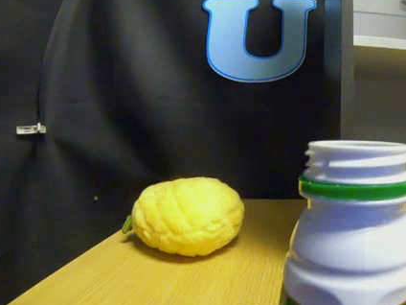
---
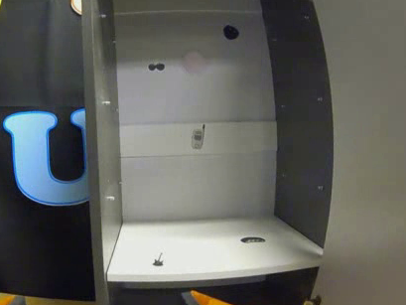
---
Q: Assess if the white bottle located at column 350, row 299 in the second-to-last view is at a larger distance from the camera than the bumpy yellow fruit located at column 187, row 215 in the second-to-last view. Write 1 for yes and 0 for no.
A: 0
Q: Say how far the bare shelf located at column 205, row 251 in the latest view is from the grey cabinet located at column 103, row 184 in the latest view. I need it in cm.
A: 22.3 centimetres
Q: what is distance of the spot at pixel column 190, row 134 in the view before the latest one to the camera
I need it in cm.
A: 82.6 centimetres
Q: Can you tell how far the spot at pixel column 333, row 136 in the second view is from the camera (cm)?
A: 47.1 centimetres
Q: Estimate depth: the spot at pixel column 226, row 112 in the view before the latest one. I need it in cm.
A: 79.9 centimetres
